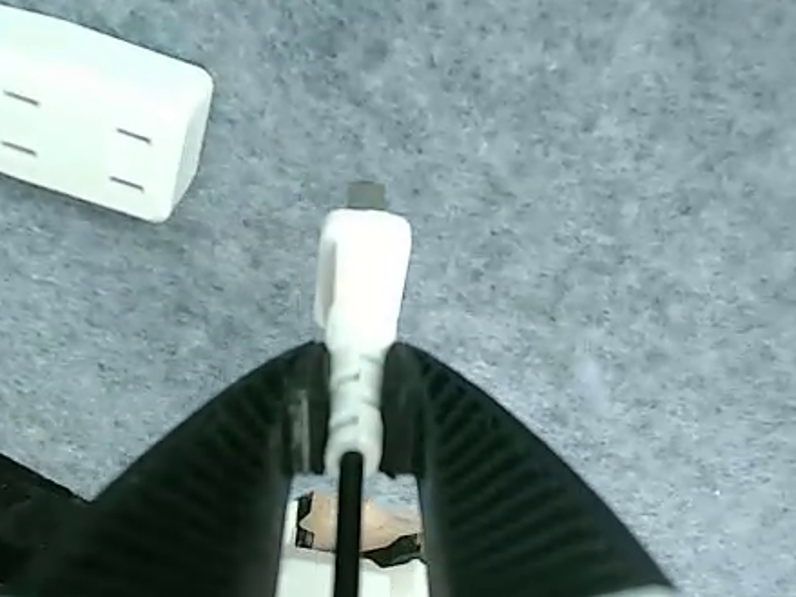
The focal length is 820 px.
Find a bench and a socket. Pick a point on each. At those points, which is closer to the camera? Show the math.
Bench: pixel (737, 244), depth: about 19.7 cm
Socket: pixel (67, 115), depth: about 16.5 cm
Comparison: 16.5 < 19.7
Closer to the camera: socket
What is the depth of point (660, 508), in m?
0.254
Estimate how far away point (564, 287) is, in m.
0.207
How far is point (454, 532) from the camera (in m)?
0.092
